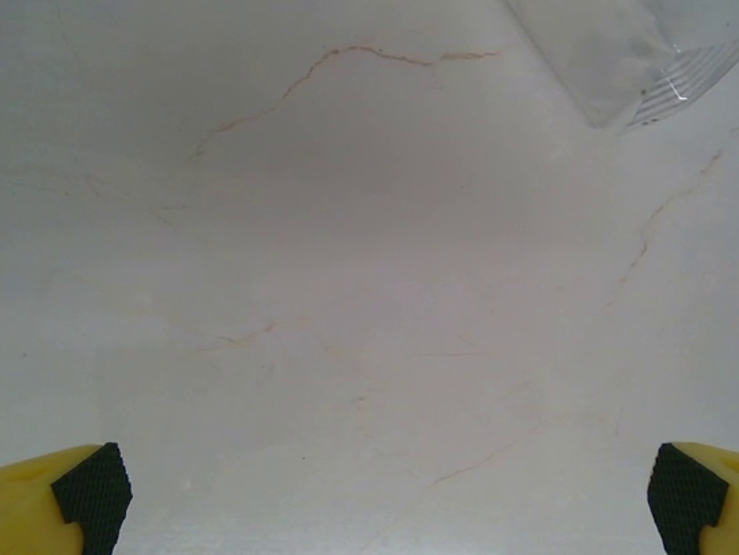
Measured from the camera, the spot at x=606, y=265 sits behind the spot at x=10, y=331 by 0.064 m.
From the look of it, the spot at x=105, y=331 is 0.172 m from the camera.
The spot at x=498, y=535 has a depth from the camera of 0.210 m.
For the spot at x=593, y=289 versus the spot at x=113, y=247, closer to the camera is the spot at x=113, y=247.
From the look of it, the spot at x=494, y=30 is 0.215 m from the camera.
The distance from the spot at x=498, y=535 to the spot at x=105, y=331 is 0.165 m.
